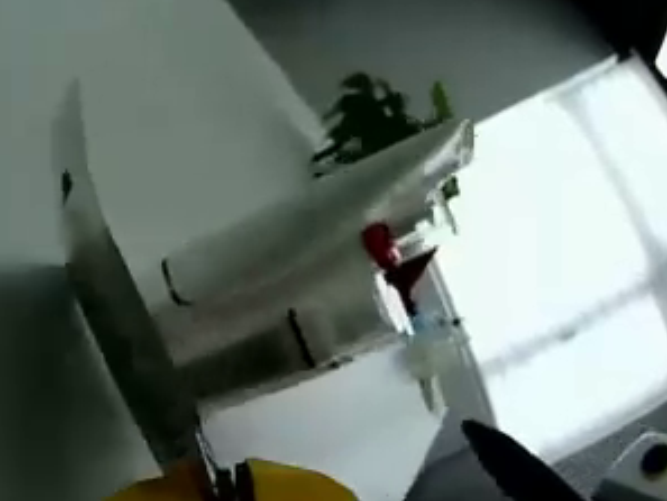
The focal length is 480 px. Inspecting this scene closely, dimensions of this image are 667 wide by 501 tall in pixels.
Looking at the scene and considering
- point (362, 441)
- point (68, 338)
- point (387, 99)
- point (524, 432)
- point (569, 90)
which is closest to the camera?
point (68, 338)

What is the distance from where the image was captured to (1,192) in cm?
16.9

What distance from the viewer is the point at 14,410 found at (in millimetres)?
134

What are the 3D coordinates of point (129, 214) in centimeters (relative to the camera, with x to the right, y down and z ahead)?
(-12.2, -2.2, 26.5)

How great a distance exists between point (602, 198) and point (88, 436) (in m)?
2.69

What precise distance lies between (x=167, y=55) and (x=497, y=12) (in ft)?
9.09

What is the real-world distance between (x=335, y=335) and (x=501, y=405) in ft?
7.81

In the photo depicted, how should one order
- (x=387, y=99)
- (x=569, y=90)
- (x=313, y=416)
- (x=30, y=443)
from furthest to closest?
1. (x=569, y=90)
2. (x=387, y=99)
3. (x=313, y=416)
4. (x=30, y=443)

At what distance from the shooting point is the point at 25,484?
0.12 metres

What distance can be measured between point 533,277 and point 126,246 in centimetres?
241.1

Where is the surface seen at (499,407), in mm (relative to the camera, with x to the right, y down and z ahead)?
(896, 793, 2276)

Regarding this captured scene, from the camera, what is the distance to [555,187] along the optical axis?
2.38 metres

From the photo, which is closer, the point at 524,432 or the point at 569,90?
the point at 524,432

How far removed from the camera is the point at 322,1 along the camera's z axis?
2.90m

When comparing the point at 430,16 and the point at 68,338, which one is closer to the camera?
the point at 68,338

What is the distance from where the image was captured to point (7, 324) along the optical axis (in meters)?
0.15

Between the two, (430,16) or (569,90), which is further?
(430,16)

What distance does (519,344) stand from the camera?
2309 millimetres

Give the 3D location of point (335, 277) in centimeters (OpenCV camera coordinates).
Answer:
(0.1, 1.2, 21.6)

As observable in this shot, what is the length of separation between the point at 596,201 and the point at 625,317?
627mm

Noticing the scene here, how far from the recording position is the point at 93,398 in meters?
0.18

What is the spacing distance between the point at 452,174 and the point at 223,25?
0.84 m

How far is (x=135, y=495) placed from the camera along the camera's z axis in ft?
0.28
